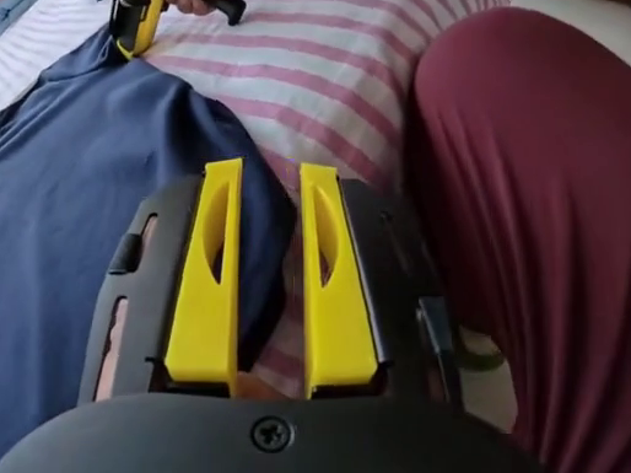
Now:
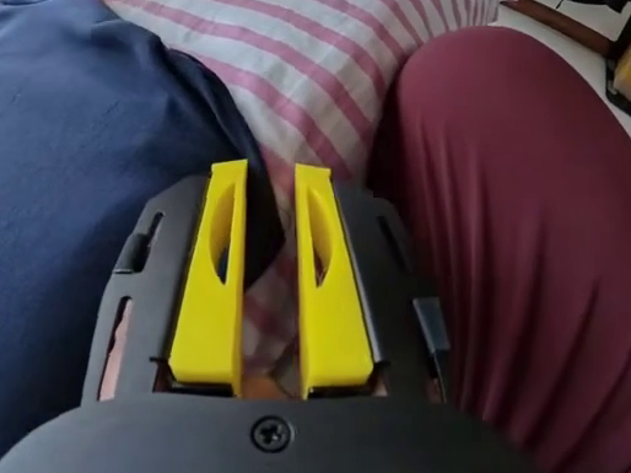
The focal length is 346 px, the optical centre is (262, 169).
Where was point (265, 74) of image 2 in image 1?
[289, 102]
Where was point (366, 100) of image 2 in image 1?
[387, 105]
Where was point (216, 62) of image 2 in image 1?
[244, 100]
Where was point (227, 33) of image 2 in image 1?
[251, 73]
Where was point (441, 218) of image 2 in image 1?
[475, 203]
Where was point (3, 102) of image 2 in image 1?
[63, 168]
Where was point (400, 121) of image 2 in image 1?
[422, 117]
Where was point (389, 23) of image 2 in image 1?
[397, 29]
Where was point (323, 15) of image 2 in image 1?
[333, 37]
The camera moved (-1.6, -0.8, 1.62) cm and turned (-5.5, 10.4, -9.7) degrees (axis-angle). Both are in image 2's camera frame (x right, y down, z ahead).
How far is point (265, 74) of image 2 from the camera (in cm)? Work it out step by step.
Match in image 1: (289, 102)
Lens distortion: small
Corrected for the turn = (289, 102) rotated by (5.5, -10.4, 9.7) degrees = (240, 67)
Shift in x = 240 - 265 = -25 px
Pixels from centre = 240 - 262 = -22 px
Depth = (focal length * move right - pixels from centre * move ahead) / shift = (346 * (-1.6) - (-22) * 1.62) / (-25) = (-553.6 - (-35.64)) / (-25) = -517.96 / (-25) = 20.7 cm
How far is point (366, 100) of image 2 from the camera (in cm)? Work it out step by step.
Match in image 1: (387, 105)
Lens distortion: too large to triangulate
Depth by eye ~ 21.8 cm
